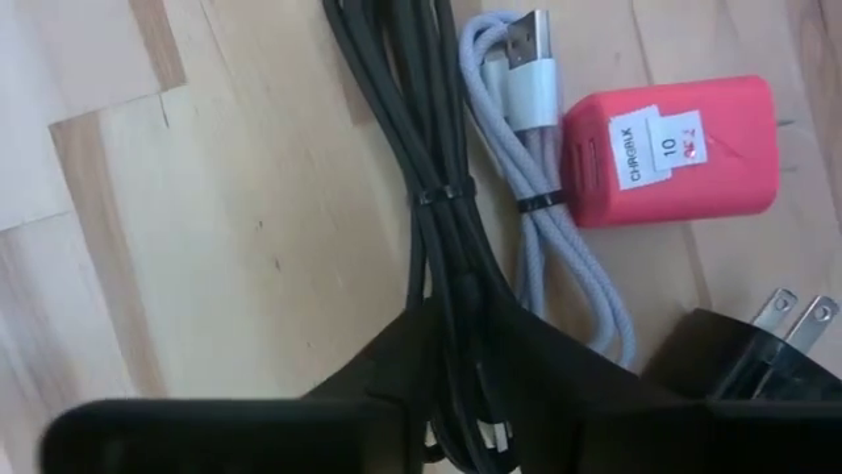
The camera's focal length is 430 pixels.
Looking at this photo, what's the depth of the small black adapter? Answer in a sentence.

The small black adapter sits 0.107 m from the camera.

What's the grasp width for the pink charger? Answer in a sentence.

To fit around the pink charger, the fingers should spread 0.029 m.

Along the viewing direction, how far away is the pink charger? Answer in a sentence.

From where the picture was taken, the pink charger is about 0.092 m away.

